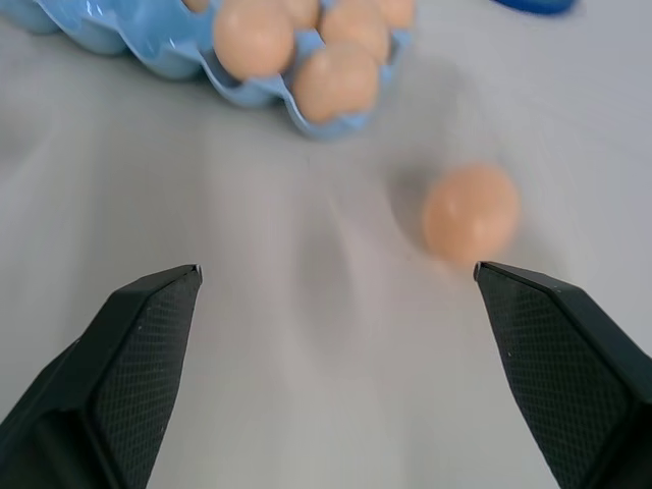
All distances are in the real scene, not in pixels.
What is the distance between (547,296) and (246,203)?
15.4 cm

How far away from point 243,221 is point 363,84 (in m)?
0.095

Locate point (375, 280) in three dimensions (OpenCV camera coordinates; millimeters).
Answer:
(25, 17, 185)

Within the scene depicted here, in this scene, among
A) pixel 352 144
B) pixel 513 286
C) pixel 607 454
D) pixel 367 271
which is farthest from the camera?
pixel 352 144

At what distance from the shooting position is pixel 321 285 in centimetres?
18.0

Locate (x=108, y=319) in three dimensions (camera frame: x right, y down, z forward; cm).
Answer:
(-3.6, 1.3, 6.7)

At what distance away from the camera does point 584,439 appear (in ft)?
0.208

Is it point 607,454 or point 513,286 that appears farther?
point 513,286

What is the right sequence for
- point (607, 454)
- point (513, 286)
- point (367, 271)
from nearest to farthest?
point (607, 454), point (513, 286), point (367, 271)

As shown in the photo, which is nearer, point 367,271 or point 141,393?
point 141,393

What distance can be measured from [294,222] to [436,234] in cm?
7.0

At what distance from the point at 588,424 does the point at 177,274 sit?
0.082 metres

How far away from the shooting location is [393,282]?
7.29 inches

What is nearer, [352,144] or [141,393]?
[141,393]

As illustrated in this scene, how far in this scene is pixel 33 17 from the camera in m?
0.224

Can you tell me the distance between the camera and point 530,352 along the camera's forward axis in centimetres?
7.8

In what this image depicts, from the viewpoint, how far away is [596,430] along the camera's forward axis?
0.200ft

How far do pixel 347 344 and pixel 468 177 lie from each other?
0.102m

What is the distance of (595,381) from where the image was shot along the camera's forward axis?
0.061 meters

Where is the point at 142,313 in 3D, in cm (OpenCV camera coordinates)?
(-3.1, 1.2, 6.9)

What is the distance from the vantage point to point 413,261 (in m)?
0.194

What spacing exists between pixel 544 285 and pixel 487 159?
18.9cm

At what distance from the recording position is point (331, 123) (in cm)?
21.7
